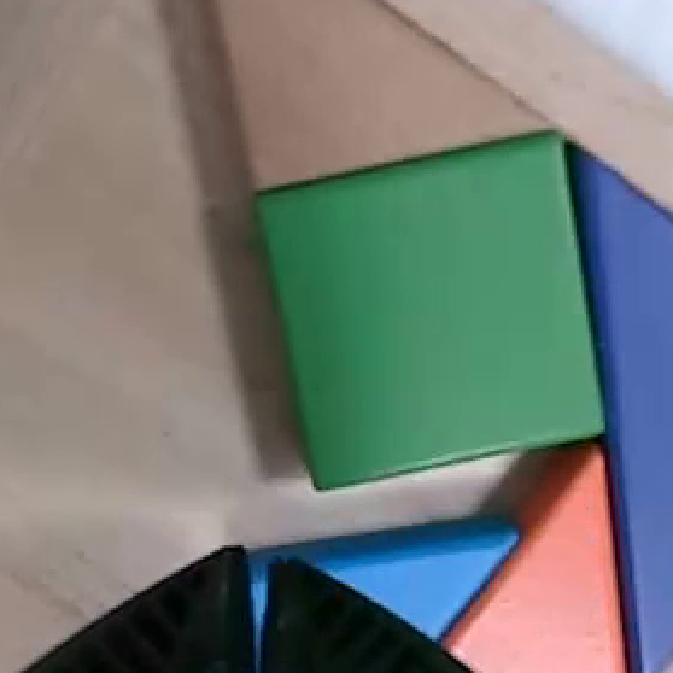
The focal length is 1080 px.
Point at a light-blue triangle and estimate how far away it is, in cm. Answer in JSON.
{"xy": [425, 572], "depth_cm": 13.0}
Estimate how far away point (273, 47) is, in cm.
12.2
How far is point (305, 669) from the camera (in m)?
0.110
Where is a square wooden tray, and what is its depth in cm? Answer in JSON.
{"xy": [18, 406], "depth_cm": 13.2}
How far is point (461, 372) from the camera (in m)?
0.124
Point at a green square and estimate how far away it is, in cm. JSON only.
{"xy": [425, 273], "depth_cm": 12.1}
